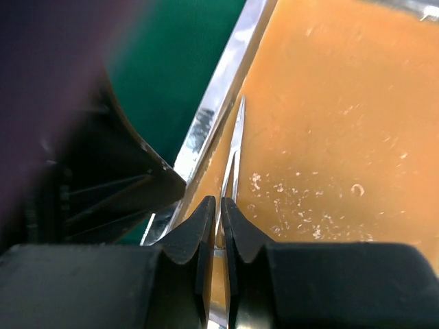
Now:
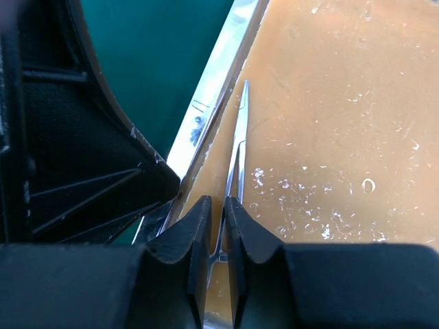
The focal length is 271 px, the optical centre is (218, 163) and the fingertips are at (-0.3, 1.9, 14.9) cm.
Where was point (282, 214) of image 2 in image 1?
[276, 215]
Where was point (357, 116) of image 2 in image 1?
[347, 126]
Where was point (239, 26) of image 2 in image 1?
[239, 48]
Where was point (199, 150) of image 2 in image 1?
[204, 157]
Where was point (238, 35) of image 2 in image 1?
[238, 56]
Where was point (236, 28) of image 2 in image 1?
[236, 50]
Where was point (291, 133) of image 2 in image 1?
[286, 142]
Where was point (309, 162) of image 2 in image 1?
[302, 169]
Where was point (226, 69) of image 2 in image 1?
[227, 86]
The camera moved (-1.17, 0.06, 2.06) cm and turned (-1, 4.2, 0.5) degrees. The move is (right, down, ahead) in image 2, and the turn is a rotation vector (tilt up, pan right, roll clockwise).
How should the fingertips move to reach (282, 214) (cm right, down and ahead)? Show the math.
In image 1: (276, 215)
Lens distortion: small
With the camera's turn undone = (276, 215) rotated by (1, -4.2, -0.5) degrees = (256, 209)
Parallax in x = 256 − 282 = -26 px
Pixels from centre = 256 − 218 = 38 px
Depth = (focal length × move right − pixels from centre × move ahead) ÷ parallax = (271 × (-1.17) − 38 × 2.06) ÷ (-26) = (-317.07 − 78.28) ÷ (-26) = -395.35 ÷ (-26) = 15.2 cm
Right of the camera = (x − centre x) × depth ÷ focal length = (282 − 218) × 15.2 ÷ 271 = 3.6 cm
Down from the camera = (y − centre y) × depth ÷ focal length = (214 − 163) × 15.2 ÷ 271 = 2.9 cm
Offset = (right, down, depth) − fingertips = (3.6, 2.9, 15.2) − (-0.3, 1.9, 14.9) = (3.9, 1.0, 0.3) cm
Would closing now pinch that exact spot? maybe
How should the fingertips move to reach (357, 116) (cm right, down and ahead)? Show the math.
In image 1: (347, 126)
Lens distortion: small
With the camera's turn undone = (347, 126) rotated by (1, -4.2, -0.5) degrees = (323, 121)
Parallax in x = 323 − 357 = -34 px
Pixels from centre = 323 − 218 = 105 px
Depth = (focal length × move right − pixels from centre × move ahead) ÷ parallax = (271 × (-1.17) − 105 × 2.06) ÷ (-34) = (-317.07 − 216.3) ÷ (-34) = -533.37 ÷ (-34) = 15.7 cm
Right of the camera = (x − centre x) × depth ÷ focal length = (357 − 218) × 15.7 ÷ 271 = 8.1 cm
Down from the camera = (y − centre y) × depth ÷ focal length = (116 − 163) × 15.7 ÷ 271 = -2.7 cm
Offset = (right, down, depth) − fingertips = (8.1, -2.7, 15.7) − (-0.3, 1.9, 14.9) = (8.4, -4.6, 0.8) cm
Would closing now pinch that exact spot? no
